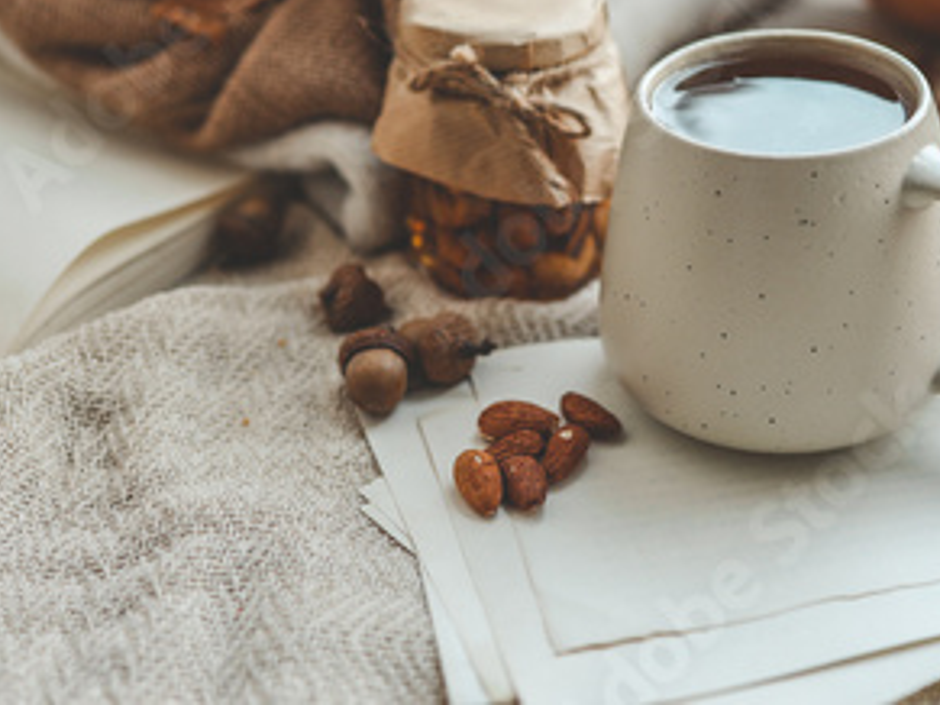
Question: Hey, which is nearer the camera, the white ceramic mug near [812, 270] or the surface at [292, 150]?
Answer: the white ceramic mug near [812, 270]

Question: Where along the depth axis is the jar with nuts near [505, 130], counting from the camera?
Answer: 0.575 metres

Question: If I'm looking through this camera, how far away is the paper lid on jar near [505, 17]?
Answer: 0.585 metres

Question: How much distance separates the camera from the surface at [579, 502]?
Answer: 0.515 metres

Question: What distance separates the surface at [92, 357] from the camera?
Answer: 0.554 metres

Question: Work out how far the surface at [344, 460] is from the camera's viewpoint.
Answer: 0.535 metres

